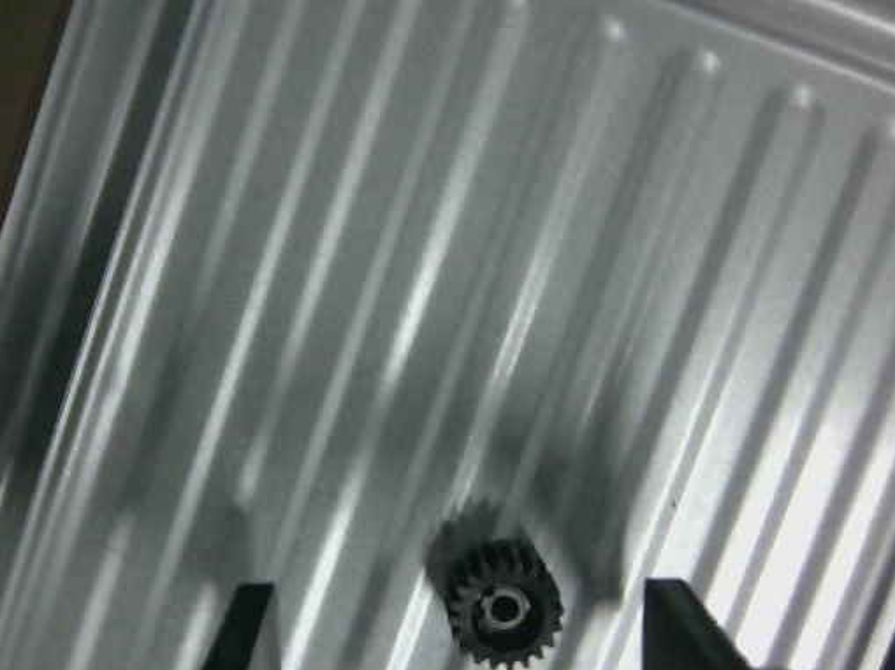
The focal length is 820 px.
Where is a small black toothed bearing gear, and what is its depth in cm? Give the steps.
Pixel: (502, 591)
Opposite edges: (487, 542), (517, 661)
Span in pixels = sqrt((517 - 487)^2 + (661 - 542)^2) = 123 px
Actual span ≈ 2.3 cm
Distance = focal length * actual span / span in pixels = 820 * 2.3 / 123 = 15.3 cm
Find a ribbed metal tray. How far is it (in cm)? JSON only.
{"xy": [540, 217], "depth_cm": 15.9}
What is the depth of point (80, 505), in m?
0.162
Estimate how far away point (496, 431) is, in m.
0.162
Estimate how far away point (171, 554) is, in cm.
16.3
